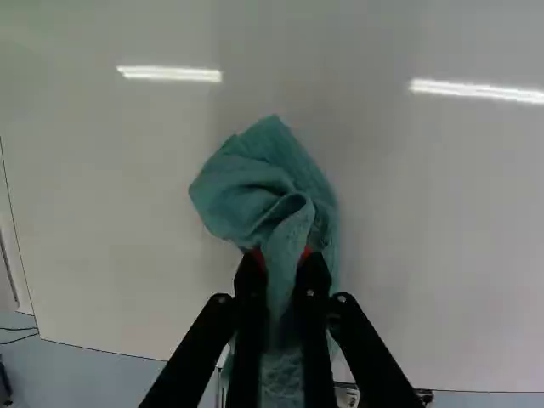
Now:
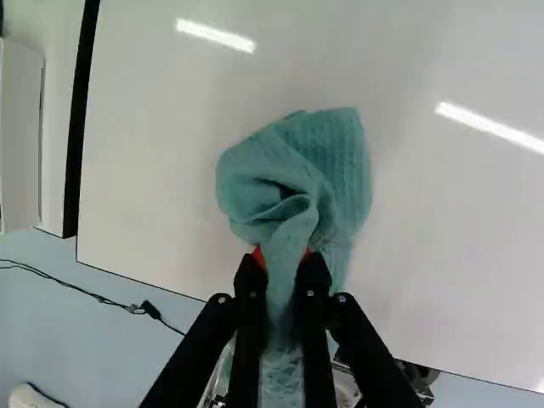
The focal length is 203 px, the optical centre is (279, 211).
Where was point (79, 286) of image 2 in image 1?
hidden
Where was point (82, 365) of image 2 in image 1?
out of view
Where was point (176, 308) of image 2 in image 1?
hidden
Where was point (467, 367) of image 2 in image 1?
hidden
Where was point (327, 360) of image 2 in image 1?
on the gripper
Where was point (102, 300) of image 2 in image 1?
hidden
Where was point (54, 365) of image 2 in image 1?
out of view
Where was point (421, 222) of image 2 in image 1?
hidden
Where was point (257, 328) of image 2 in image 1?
on the gripper
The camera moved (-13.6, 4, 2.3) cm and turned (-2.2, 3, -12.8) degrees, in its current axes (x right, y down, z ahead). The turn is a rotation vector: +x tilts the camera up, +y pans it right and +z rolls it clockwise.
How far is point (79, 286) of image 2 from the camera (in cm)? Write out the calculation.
In image 1: hidden, so can't triangulate
Depth by eye ≈ 121.9 cm
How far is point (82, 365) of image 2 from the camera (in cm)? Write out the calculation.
In image 1: out of view, so can't triangulate
Depth by eye ≈ 138.1 cm
